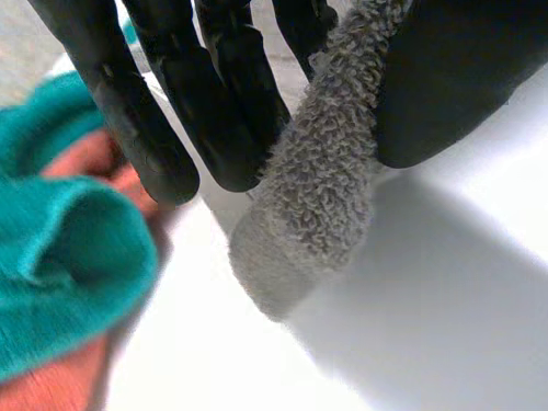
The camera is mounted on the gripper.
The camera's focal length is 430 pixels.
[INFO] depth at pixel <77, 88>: 28.7 cm
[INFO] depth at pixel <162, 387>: 22.6 cm
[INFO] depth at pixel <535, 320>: 16.9 cm
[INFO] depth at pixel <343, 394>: 18.9 cm
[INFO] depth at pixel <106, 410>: 23.4 cm
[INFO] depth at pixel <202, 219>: 26.4 cm
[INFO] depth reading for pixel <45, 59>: 65.8 cm
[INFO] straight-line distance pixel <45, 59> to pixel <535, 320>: 72.1 cm
